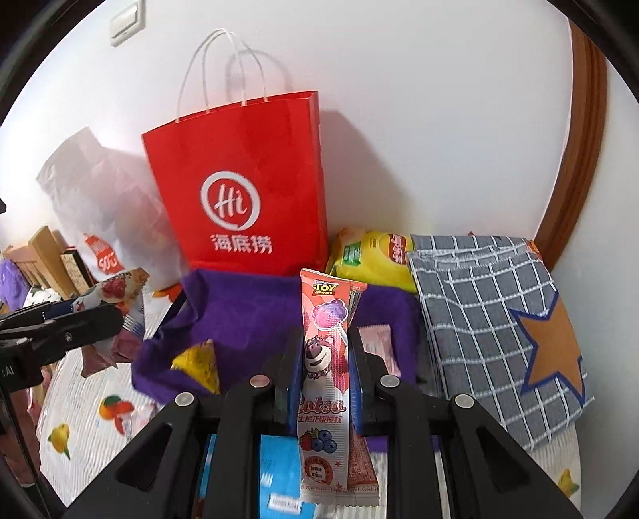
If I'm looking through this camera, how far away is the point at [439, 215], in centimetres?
39.2
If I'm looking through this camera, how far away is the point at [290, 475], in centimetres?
14.4
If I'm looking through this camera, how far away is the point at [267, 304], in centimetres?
35.1
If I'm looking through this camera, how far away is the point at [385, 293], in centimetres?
32.4
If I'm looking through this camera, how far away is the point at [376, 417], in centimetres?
6.6
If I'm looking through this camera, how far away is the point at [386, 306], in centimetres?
31.8
